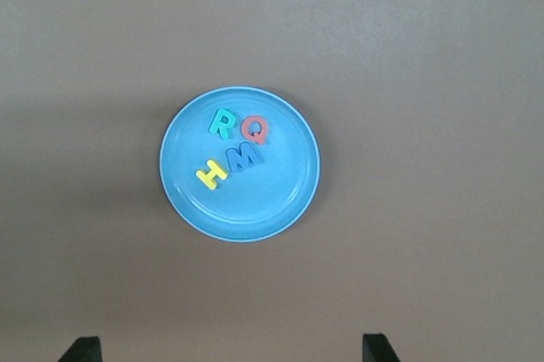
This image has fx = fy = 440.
The width across the blue plate works out to 19.7 cm.
